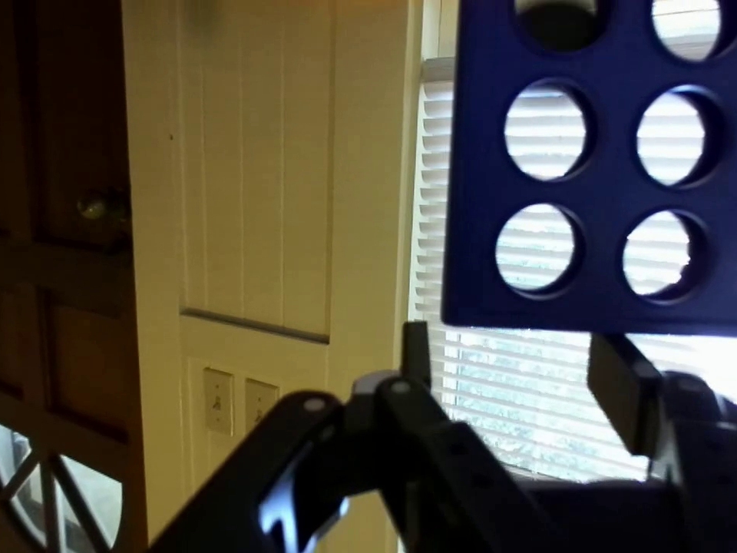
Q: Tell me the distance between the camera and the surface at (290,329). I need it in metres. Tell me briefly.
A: 0.842 m from the camera.
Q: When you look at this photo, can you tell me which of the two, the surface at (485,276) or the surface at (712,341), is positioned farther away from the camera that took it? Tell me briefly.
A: It would be the surface at (712,341).
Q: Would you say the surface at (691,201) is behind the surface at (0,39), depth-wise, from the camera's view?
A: no
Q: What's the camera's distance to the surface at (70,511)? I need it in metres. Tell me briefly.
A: It's roughly 1.311 m from the lens.
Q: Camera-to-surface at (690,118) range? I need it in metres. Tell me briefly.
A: It's roughly 0.521 m from the lens.
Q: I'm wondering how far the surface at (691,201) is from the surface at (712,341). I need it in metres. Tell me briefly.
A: My estimate is 0.501 m.
